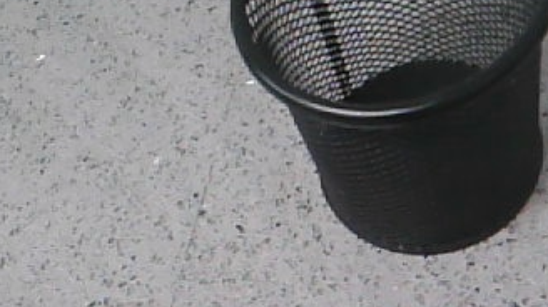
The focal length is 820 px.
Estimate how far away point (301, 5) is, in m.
0.262
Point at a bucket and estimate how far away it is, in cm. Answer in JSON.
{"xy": [408, 54], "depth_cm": 30.9}
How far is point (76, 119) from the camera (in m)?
0.347
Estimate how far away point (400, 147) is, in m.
0.221
